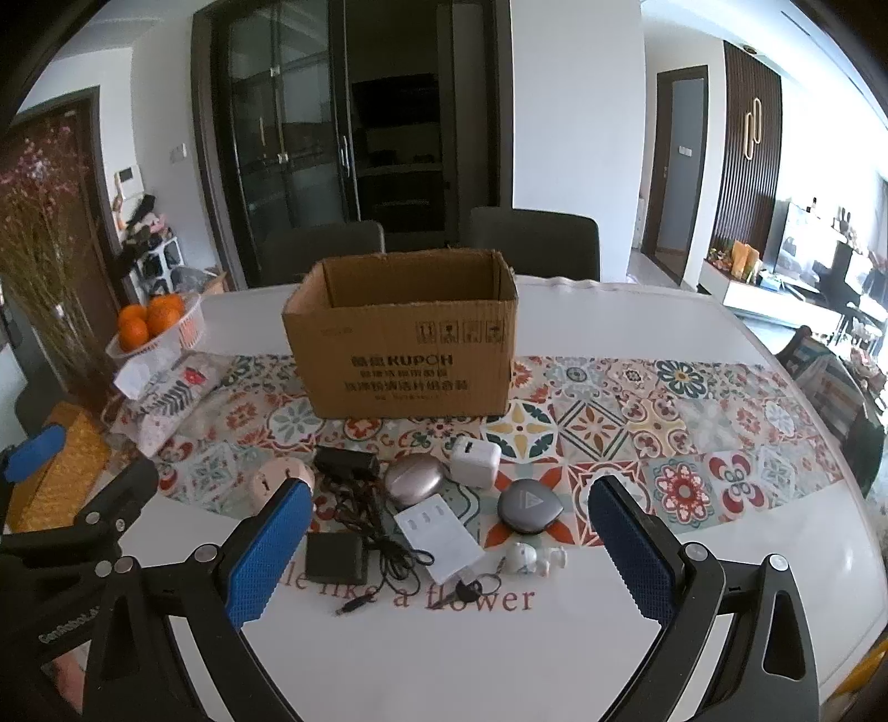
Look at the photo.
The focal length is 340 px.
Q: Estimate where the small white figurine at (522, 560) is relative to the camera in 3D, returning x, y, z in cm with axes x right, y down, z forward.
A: (5.8, 14.1, 24.2)
